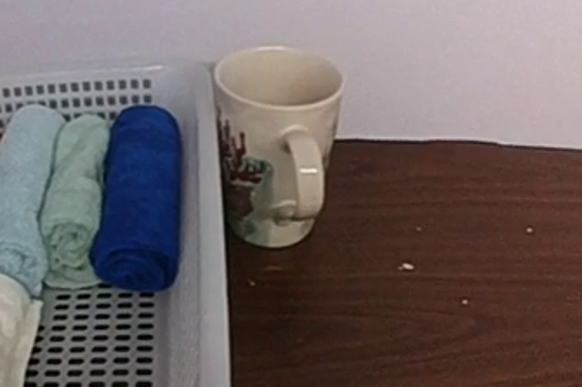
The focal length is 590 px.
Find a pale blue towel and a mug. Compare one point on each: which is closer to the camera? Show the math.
Pale blue towel: at (4, 242), depth ~ 35.7 cm
Mug: at (278, 205), depth ~ 43.0 cm
Depths: 35.7 < 43.0
Closer to the camera: pale blue towel
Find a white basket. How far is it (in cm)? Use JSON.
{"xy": [127, 384], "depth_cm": 37.0}
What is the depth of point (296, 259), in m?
0.463
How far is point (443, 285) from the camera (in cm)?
45.3
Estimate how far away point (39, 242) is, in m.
0.371
